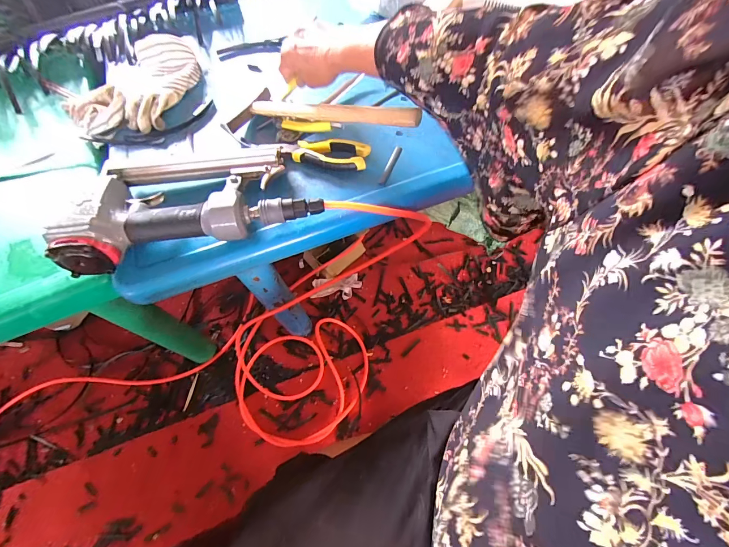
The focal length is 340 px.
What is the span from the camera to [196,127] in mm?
521

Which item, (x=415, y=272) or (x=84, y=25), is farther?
(x=415, y=272)

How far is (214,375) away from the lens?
850 mm

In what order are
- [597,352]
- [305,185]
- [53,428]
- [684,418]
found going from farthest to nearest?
[53,428]
[305,185]
[597,352]
[684,418]

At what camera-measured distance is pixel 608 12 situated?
0.648 feet

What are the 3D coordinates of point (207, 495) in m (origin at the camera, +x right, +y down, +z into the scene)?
(-0.331, 0.468, 0.726)

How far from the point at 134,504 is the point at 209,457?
0.165 metres

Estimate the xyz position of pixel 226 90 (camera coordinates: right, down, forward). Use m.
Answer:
(-0.223, -0.296, 0.556)

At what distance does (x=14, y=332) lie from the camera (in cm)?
41.2

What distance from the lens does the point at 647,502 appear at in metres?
0.146

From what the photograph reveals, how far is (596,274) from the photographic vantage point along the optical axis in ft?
0.605

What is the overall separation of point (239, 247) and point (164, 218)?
8.3 centimetres

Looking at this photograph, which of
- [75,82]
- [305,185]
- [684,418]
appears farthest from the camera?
[75,82]

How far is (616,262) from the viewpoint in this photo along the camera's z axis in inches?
6.99

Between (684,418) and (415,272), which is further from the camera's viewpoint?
(415,272)

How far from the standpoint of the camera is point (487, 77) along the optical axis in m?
0.267

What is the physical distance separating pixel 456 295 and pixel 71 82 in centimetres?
92.0

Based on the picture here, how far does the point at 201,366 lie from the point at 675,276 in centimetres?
91.0

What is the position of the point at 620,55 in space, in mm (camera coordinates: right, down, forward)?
(138, -118, 186)

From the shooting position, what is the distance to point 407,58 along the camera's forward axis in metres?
0.323

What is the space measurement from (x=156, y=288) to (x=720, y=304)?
0.461 metres

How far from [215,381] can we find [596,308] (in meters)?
0.865

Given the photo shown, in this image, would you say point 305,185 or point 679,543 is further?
point 305,185
